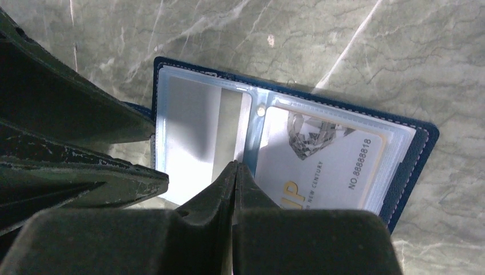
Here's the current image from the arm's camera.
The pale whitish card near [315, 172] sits 4.7 cm from the gripper's fingertips.
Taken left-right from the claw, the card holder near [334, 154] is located 4.8 cm right.
